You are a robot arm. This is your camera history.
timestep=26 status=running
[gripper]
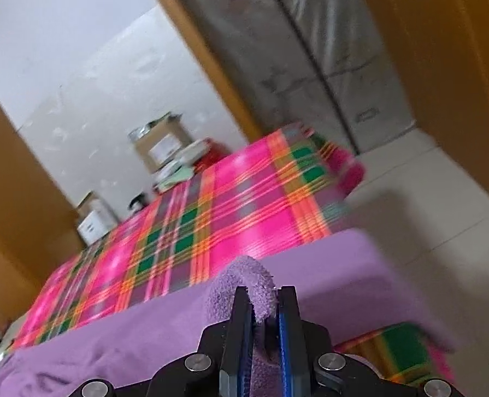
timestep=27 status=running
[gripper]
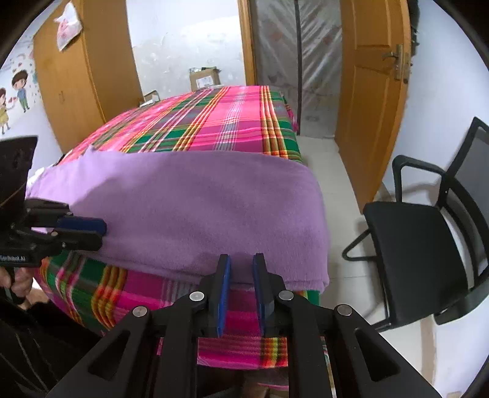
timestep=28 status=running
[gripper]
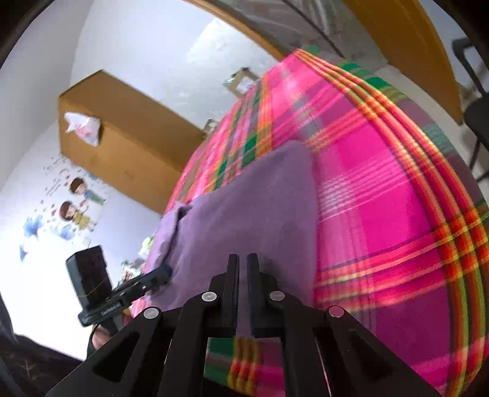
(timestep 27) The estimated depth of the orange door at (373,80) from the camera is 69 centimeters.
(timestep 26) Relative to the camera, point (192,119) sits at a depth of 144 centimeters.
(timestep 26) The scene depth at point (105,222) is 157 centimeters.
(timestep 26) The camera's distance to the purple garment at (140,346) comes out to 32 centimeters.
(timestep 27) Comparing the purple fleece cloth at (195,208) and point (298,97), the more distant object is point (298,97).
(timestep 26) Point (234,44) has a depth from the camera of 151 centimeters.
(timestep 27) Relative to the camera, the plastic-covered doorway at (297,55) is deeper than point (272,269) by 107 centimeters.
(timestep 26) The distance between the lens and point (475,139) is 102 centimeters.
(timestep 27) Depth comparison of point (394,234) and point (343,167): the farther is point (343,167).
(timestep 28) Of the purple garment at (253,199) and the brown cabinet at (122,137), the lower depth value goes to the purple garment.
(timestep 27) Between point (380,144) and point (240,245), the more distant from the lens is point (380,144).
